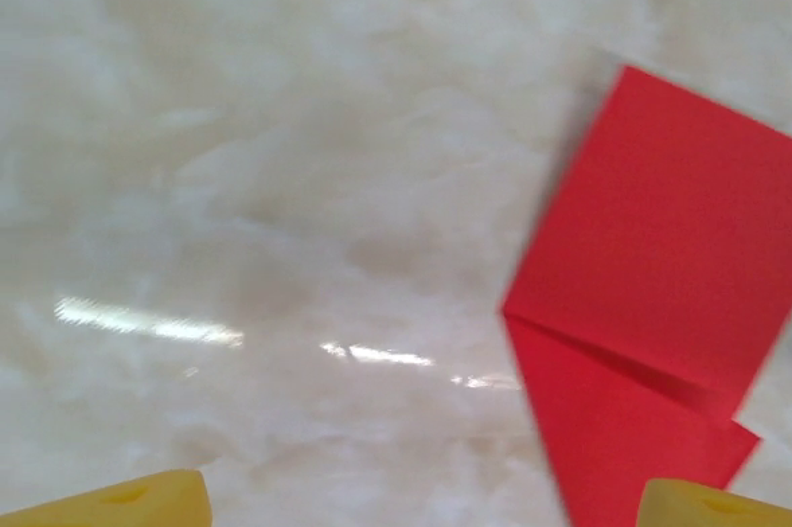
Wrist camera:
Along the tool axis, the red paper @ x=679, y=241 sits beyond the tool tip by 136 millimeters.
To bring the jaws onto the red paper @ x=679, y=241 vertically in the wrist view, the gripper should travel 2 millimeters up.
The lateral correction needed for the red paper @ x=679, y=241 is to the right.
